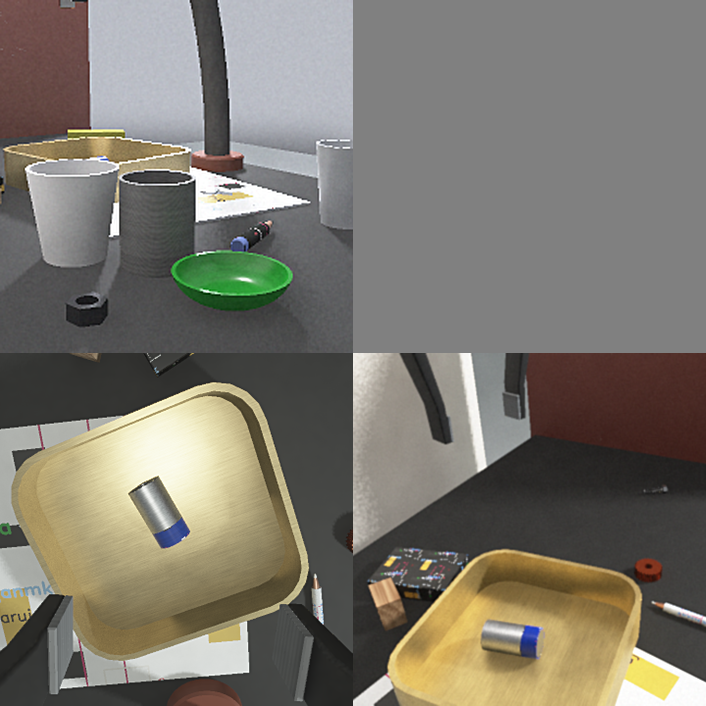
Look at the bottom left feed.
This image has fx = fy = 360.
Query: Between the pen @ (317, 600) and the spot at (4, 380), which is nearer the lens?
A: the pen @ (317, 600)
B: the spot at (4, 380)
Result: B
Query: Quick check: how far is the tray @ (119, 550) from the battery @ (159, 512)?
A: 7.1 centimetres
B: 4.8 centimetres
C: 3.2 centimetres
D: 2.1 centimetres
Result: A
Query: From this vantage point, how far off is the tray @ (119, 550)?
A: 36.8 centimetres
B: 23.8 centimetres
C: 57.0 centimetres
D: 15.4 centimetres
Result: A
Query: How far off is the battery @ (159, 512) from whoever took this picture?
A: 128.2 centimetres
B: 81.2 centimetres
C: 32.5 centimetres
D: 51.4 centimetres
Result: C
